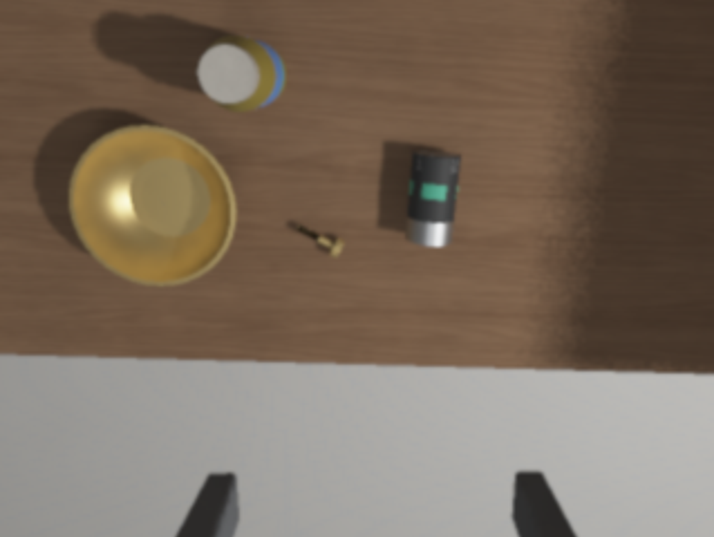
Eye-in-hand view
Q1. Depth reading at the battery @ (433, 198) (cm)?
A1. 38.6 cm

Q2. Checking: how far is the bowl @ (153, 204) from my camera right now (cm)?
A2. 41.9 cm

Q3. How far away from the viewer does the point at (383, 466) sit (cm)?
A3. 136.2 cm

